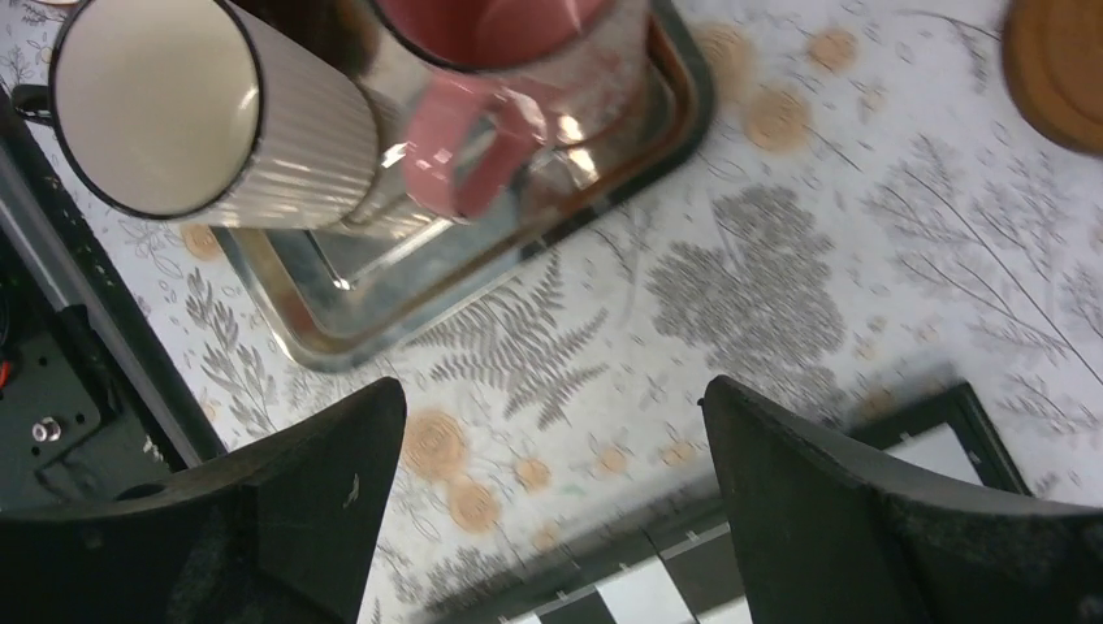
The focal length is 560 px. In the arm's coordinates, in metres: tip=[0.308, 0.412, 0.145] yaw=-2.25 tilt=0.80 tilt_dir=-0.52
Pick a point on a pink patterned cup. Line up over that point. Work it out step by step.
Pink patterned cup: pixel (537, 61)
Going straight down, the gripper lands at: (599, 331)
Error right in the picture ≈ -0.007 m
Error up in the picture ≈ 0.090 m
Picture right, in the arm's axes = (cos(yaw), sin(yaw)) = (cos(-2.25), sin(-2.25)) = (-0.628, -0.778)
Picture up, in the arm's axes = (-sin(yaw), cos(yaw)) = (0.778, -0.628)
Move = error right · picture right + error up · picture up = -0.007 · (-0.628, -0.778) + 0.090 · (0.778, -0.628) = (0.074, -0.051) m
Target = tip + move = (0.308, 0.412) + (0.074, -0.051) = (0.382, 0.361) m
Distance to move = √(0.074² + (-0.051)²) = 0.090 m
Lined up already (within 0.02 m)? 0.090 ≥ 0.02, so no
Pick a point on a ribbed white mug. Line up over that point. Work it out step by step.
Ribbed white mug: pixel (216, 129)
Going straight down, the gripper lands at: (599, 331)
Error right in the picture ≈ -0.168 m
Error up in the picture ≈ 0.095 m
Picture right, in the arm's axes = (cos(yaw), sin(yaw)) = (cos(-2.25), sin(-2.25)) = (-0.628, -0.778)
Picture up, in the arm's axes = (-sin(yaw), cos(yaw)) = (0.778, -0.628)
Move = error right · picture right + error up · picture up = -0.168 · (-0.628, -0.778) + 0.095 · (0.778, -0.628) = (0.179, 0.071) m
Target = tip + move = (0.308, 0.412) + (0.179, 0.071) = (0.487, 0.483) m
Distance to move = √(0.179² + 0.071²) = 0.193 m
Lined up already (within 0.02 m)? 0.193 ≥ 0.02, so no
